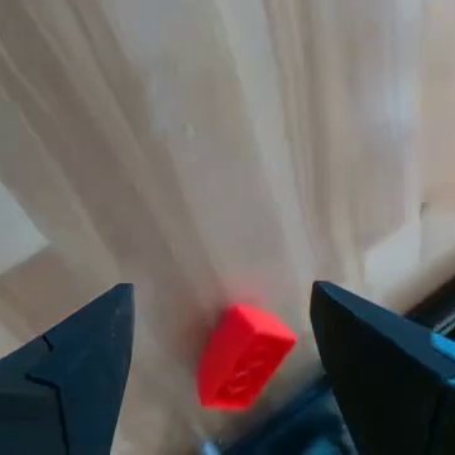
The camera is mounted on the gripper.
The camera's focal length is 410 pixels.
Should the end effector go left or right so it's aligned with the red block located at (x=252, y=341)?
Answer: right
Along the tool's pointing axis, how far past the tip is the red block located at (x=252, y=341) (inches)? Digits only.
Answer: 2.6
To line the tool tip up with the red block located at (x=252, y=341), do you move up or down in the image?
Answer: down
